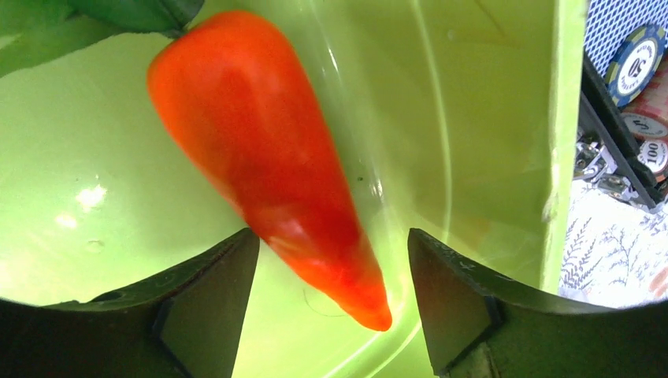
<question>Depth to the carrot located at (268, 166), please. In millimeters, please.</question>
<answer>Around 103 millimetres</answer>
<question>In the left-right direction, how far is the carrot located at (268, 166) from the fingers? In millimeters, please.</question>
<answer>18 millimetres left</answer>
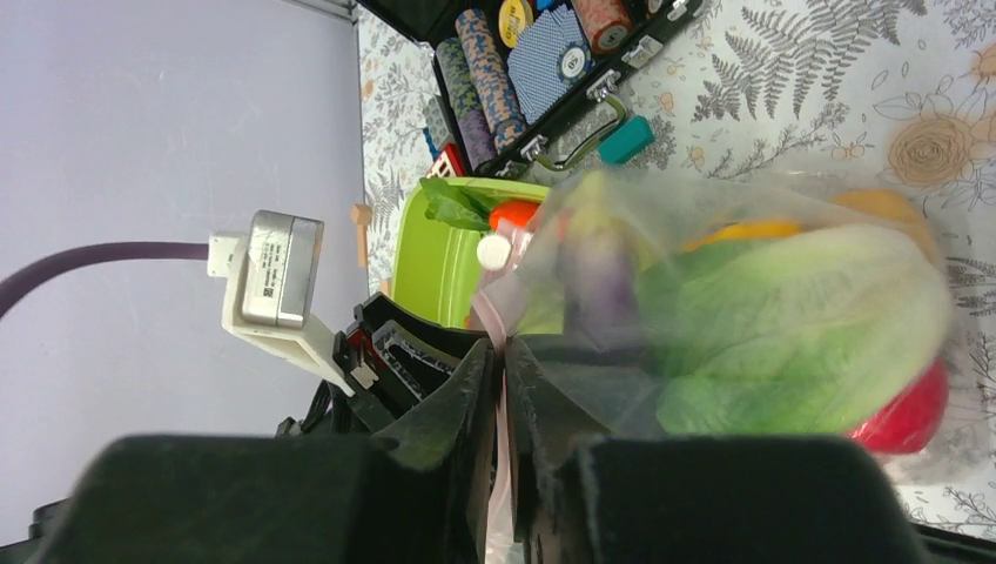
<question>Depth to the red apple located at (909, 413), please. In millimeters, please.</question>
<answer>Around 269 millimetres</answer>
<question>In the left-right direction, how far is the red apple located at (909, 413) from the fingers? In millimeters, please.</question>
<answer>218 millimetres right</answer>
